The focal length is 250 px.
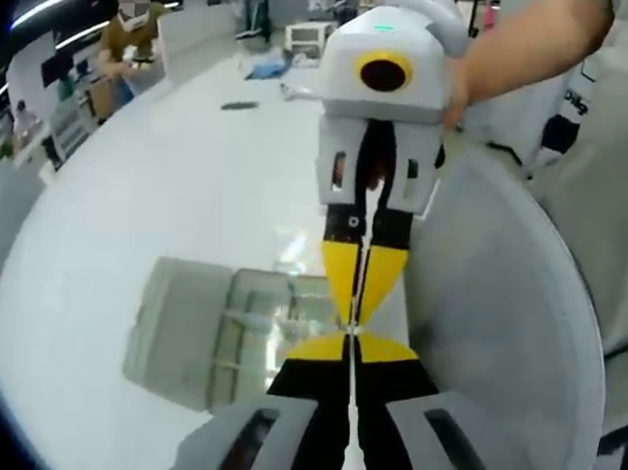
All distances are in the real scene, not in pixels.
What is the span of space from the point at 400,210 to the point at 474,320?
0.623 ft

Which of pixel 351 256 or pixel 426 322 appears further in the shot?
pixel 426 322

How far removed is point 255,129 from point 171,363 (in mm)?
511

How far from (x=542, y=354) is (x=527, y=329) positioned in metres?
0.033

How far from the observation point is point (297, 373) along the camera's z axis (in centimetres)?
7.5

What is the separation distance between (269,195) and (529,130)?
2271mm

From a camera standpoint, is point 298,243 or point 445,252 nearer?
point 445,252

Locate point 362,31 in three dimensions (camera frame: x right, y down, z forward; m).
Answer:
(0.018, -0.092, 0.083)

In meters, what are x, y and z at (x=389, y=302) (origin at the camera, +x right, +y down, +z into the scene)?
(0.090, 0.084, 0.286)

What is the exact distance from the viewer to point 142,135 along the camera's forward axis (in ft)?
1.955

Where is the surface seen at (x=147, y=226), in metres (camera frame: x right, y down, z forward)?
(-0.295, -0.012, 0.367)

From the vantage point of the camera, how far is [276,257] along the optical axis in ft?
1.084

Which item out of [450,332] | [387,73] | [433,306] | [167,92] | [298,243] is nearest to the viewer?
[387,73]

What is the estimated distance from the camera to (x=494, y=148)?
2.097 meters

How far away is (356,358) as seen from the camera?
8.8 cm

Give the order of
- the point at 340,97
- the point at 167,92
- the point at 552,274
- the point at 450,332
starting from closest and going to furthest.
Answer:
the point at 340,97 < the point at 552,274 < the point at 450,332 < the point at 167,92

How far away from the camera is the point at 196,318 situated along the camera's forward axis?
0.260 metres

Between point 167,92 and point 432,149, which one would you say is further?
point 167,92

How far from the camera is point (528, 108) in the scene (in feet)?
4.244

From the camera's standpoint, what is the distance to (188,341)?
239mm

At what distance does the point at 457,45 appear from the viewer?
8.8 centimetres

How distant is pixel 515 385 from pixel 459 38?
0.902ft

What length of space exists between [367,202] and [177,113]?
27.67 inches
